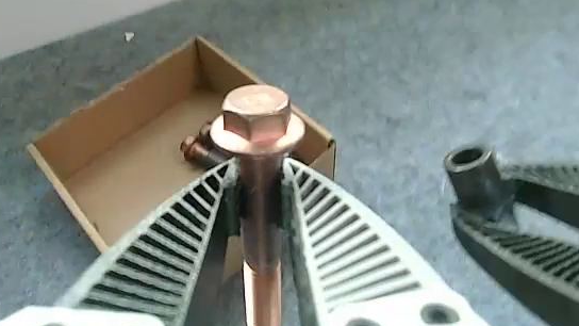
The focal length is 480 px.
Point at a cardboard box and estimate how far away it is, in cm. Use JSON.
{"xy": [112, 161], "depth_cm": 37.4}
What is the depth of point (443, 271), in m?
0.305
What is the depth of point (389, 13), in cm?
47.5
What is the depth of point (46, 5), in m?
0.452
